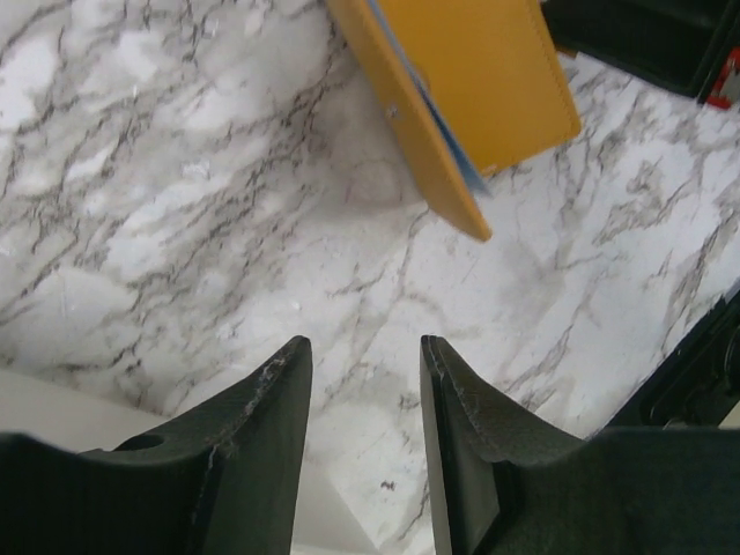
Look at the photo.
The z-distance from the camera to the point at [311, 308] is 233mm.
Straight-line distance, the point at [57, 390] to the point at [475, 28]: 209mm.
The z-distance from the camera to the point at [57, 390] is 188mm.
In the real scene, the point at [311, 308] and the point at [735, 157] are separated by 319mm, point to point.
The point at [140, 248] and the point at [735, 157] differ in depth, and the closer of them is the point at [140, 248].
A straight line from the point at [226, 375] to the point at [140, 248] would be 65mm long.
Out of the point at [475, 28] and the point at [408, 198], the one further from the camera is the point at [408, 198].
